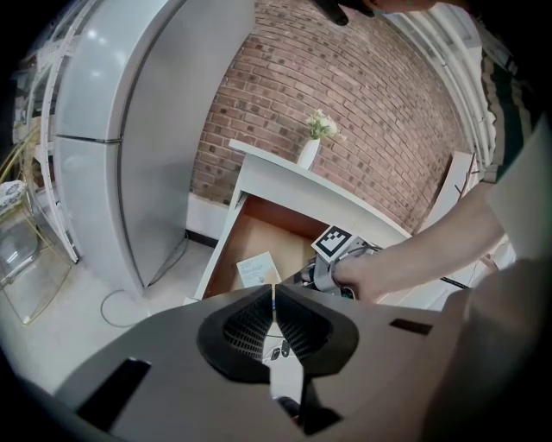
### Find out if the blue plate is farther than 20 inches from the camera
This photo doesn't show any blue plate.

